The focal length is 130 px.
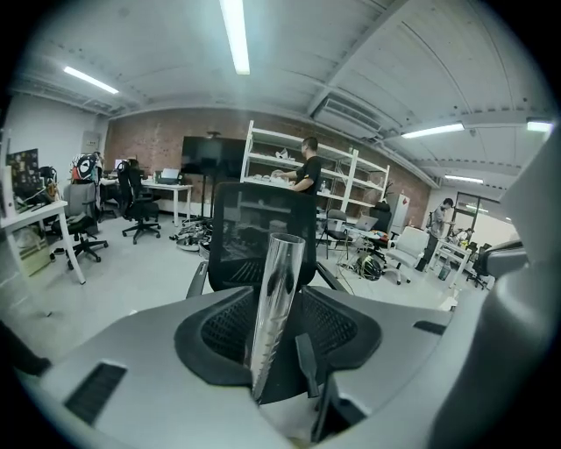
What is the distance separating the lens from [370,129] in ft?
7.629

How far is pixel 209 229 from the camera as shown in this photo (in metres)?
2.155

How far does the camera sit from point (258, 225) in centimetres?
59.5

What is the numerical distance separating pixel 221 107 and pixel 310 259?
3695mm

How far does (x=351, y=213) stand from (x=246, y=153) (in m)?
3.041

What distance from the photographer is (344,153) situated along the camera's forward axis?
2.372 m

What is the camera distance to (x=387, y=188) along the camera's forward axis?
322.2 centimetres

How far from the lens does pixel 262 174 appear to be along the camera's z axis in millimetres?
2935

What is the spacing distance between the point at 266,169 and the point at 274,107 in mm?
1534

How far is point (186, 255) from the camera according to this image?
5.213ft

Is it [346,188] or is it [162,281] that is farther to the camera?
[346,188]

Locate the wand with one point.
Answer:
(276,308)

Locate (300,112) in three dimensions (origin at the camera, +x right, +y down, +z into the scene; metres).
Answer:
(0.506, -2.729, 2.707)

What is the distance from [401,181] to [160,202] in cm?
726.0

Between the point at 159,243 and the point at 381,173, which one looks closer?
the point at 159,243

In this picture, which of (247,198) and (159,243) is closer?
(247,198)

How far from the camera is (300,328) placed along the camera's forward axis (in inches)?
19.03

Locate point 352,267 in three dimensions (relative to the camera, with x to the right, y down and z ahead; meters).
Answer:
(1.198, 0.731, 1.965)
